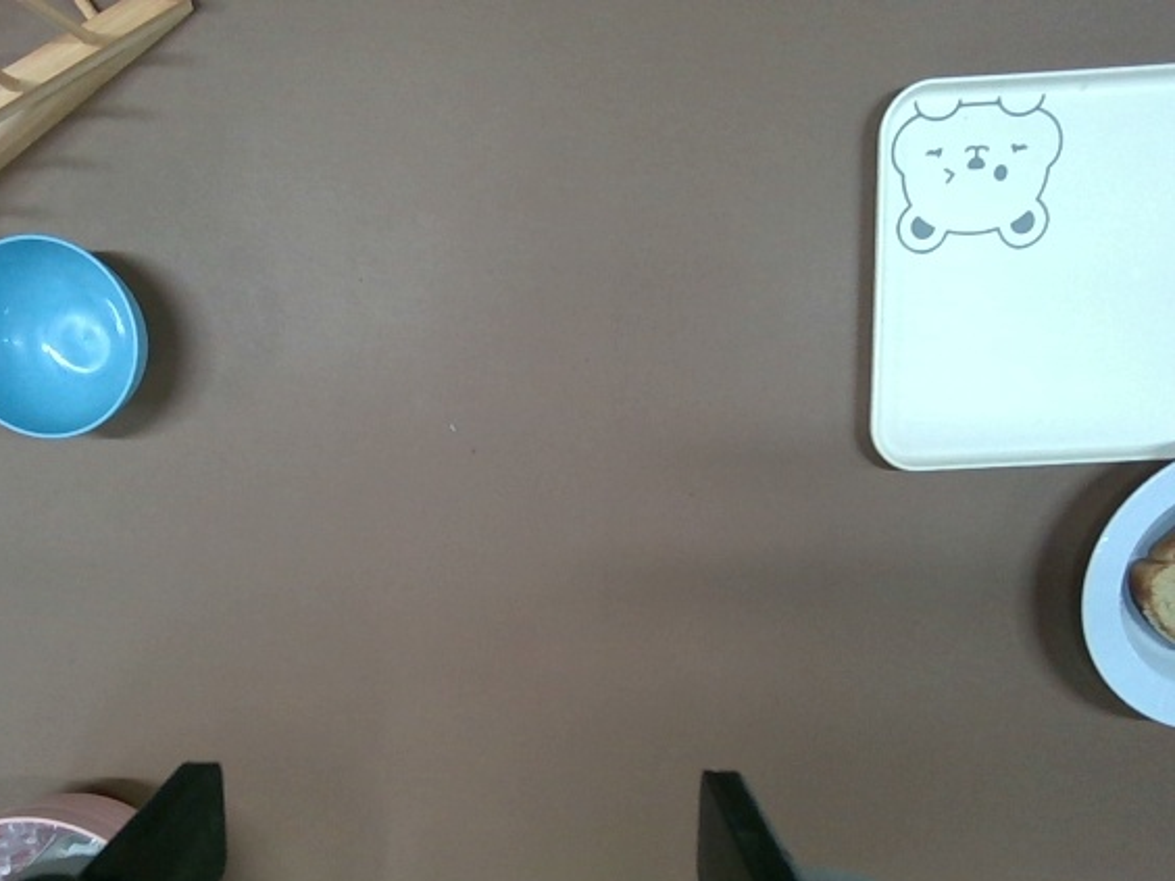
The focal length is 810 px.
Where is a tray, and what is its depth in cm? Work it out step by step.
Position in the image: (1023, 240)
Endpoints: (1022, 76), (1022, 463)
Span in pixels = 463 - 76 = 387 px
True span ≈ 26.7 cm
Distance = focal length * true span / span in pixels = 810 * 26.7 / 387 = 55.9 cm
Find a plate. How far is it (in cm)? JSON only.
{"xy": [1136, 661], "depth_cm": 59.2}
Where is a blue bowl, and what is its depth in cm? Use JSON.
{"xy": [42, 323], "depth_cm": 57.8}
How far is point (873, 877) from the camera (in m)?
0.656
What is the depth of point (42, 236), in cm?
53.0
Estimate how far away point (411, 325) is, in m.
0.588
